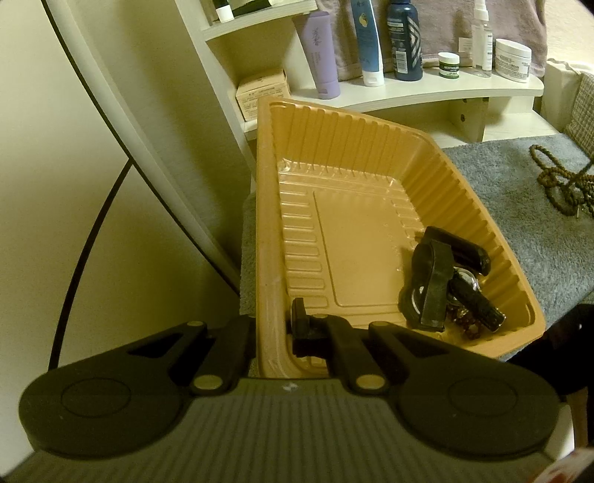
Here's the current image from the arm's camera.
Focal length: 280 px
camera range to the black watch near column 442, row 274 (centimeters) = 19.1
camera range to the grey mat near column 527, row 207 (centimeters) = 24.0
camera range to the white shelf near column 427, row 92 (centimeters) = 26.9
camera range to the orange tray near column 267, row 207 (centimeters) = 15.9
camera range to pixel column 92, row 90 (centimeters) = 25.2
